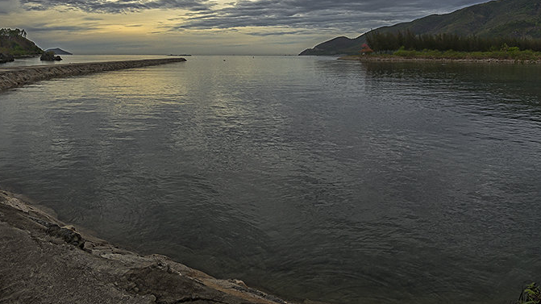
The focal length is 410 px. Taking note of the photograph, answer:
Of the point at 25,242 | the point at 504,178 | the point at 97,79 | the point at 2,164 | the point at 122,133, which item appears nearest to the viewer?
the point at 25,242

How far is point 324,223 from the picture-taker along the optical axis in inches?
455

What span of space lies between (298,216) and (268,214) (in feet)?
2.92

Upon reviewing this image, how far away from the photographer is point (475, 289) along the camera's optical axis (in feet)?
27.6

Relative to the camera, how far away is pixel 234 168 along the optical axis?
1689cm

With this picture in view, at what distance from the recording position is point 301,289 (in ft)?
28.1

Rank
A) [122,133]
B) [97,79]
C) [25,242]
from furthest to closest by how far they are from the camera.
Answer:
[97,79] > [122,133] > [25,242]

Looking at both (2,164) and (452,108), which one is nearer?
(2,164)

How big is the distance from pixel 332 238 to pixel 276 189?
400 centimetres

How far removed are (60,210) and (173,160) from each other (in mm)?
5943

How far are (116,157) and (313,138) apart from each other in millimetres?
9881

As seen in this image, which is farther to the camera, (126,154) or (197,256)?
(126,154)

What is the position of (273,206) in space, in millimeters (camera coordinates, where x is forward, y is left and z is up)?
(12830, -129, -1620)

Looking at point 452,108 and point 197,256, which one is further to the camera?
point 452,108

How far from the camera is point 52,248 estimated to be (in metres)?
7.17

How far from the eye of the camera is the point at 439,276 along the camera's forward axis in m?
8.86

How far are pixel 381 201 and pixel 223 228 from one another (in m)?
5.02

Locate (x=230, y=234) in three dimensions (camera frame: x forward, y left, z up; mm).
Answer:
(11098, 1000, -2093)

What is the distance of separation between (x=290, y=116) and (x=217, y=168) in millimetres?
14049

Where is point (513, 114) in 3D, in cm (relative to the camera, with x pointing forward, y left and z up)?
(2849, -1729, 267)

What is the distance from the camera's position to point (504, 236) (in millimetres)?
10484

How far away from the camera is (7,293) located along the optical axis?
5681 mm

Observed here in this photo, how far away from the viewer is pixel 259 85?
6070 cm
